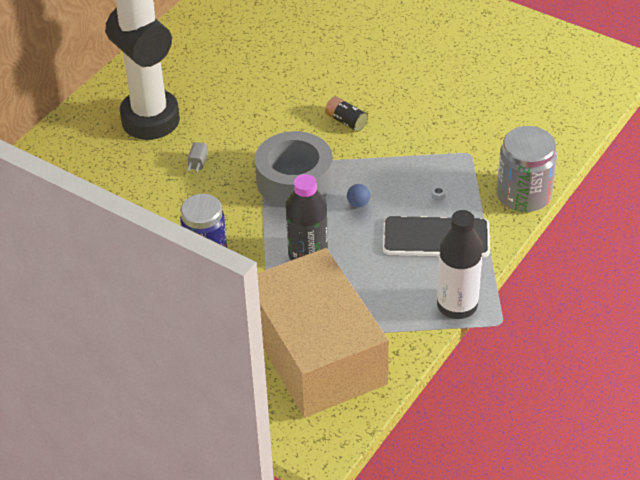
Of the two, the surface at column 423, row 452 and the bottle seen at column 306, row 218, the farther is the surface at column 423, row 452.
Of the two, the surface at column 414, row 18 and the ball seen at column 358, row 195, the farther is the surface at column 414, row 18.
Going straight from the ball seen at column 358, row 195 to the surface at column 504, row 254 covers 0.2 meters.
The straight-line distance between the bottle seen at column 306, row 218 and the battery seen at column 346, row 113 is 0.3 meters.
